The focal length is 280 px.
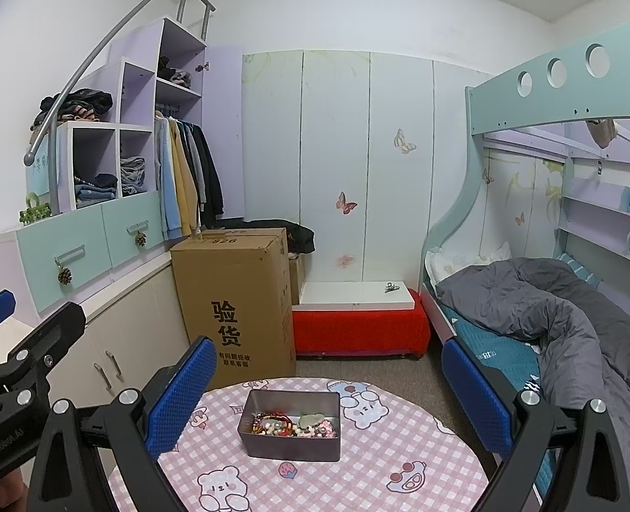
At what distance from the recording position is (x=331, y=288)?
1.696 m

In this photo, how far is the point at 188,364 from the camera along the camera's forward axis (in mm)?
87

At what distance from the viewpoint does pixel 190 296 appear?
109.5cm

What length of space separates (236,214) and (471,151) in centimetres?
148.4

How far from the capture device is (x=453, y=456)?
310 mm

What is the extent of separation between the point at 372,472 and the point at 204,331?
3.309ft

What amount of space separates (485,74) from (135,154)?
206.6 cm

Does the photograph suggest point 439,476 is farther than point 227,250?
No

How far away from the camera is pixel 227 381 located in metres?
1.223

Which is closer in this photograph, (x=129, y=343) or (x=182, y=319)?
(x=129, y=343)

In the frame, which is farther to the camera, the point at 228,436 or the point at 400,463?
the point at 228,436

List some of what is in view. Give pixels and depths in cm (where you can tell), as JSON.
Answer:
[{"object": "gray metal tin", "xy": [290, 423], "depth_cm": 39.9}, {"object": "cardboard box", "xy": [238, 300], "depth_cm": 108.1}, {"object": "round tabletop", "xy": [374, 500]}]

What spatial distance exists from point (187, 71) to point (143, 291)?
53.72 inches

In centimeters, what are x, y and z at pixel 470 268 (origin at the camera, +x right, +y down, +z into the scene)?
(89.9, 7.0, 145.9)

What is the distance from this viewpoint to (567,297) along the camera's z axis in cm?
96.5

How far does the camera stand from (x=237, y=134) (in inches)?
58.65

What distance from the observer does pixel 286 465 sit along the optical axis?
13.05 inches

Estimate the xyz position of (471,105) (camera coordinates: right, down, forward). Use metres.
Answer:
(0.931, -0.919, 1.332)
